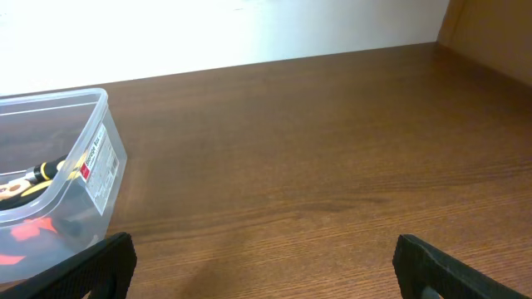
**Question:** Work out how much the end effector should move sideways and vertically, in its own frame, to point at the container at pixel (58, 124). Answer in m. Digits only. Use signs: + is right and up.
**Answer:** [-0.255, -0.038]

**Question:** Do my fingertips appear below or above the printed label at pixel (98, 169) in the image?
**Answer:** below

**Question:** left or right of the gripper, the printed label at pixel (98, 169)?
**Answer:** left

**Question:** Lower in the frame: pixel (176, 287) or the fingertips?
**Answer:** pixel (176, 287)

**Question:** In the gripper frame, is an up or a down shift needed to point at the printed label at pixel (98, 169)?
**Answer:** down

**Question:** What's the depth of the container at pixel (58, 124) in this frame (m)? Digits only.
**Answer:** 0.330

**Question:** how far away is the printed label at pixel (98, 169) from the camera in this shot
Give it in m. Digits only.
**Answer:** 0.267

